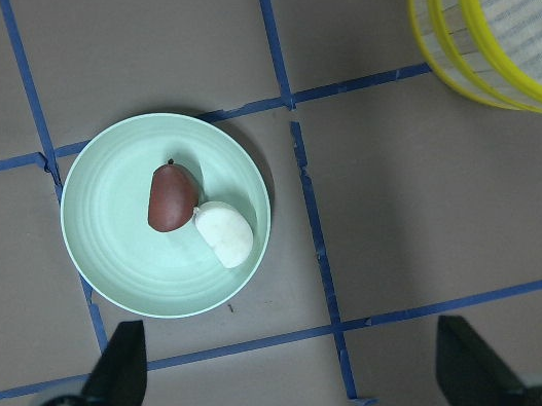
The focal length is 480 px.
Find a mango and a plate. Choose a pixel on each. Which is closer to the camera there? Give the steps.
Mango: at (172, 197), depth ≈ 43.2 cm
Plate: at (115, 231), depth ≈ 47.9 cm
Depths: 43.2 < 47.9
Closer to the camera: mango
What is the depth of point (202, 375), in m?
0.504
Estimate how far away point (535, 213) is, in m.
0.473
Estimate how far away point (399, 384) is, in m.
0.501
